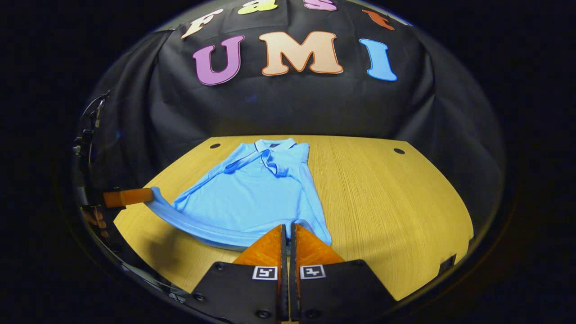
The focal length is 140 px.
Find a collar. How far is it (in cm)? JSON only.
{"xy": [263, 144], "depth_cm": 58.0}
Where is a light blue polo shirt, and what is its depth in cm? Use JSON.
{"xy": [254, 195], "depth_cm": 32.7}
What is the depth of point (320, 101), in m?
0.572
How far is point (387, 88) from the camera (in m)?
0.480
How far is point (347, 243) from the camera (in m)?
0.202
